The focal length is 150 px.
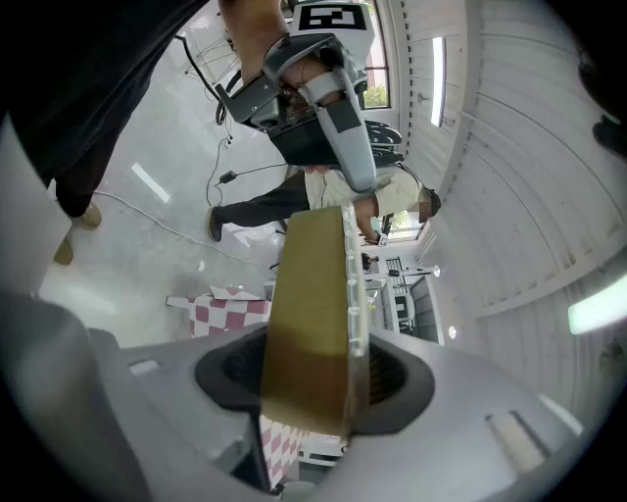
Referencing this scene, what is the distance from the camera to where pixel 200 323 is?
1.614 feet

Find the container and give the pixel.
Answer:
(312,315)

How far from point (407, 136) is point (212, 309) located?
4.809 meters

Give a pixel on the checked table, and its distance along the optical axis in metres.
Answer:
(227,311), 0.483 metres

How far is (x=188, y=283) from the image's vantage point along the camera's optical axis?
86.9cm

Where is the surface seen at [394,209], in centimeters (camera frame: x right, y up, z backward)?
(44.4, 21.3, -74.6)

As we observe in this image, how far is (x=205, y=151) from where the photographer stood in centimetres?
104.3

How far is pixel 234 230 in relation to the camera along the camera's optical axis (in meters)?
1.444

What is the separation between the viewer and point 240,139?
1.520 metres

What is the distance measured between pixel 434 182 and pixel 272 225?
3201 millimetres

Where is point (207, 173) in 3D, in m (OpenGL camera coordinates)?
(-0.972, 0.679, -1.085)

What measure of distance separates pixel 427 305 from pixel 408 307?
0.241 metres

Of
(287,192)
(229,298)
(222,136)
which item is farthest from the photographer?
(222,136)

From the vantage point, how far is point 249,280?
5.107 feet

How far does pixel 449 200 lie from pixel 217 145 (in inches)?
138.13

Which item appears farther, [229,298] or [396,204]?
[396,204]

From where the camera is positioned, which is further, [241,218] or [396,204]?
[241,218]

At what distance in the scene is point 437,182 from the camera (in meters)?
2.228

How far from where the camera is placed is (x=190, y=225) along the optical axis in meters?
0.930
